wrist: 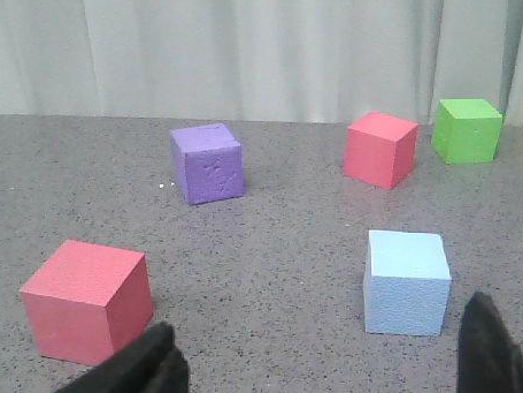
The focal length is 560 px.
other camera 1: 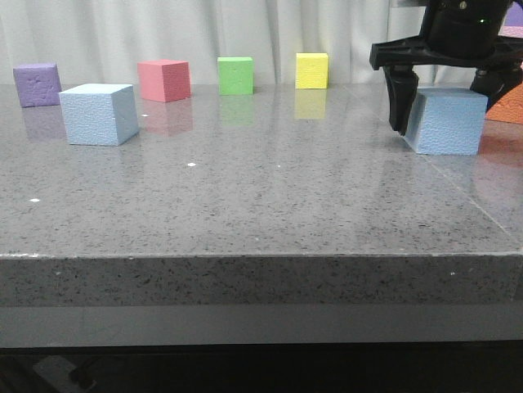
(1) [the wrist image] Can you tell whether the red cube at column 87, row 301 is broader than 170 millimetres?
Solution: nope
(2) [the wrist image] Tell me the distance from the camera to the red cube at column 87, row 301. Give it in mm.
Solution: about 367 millimetres
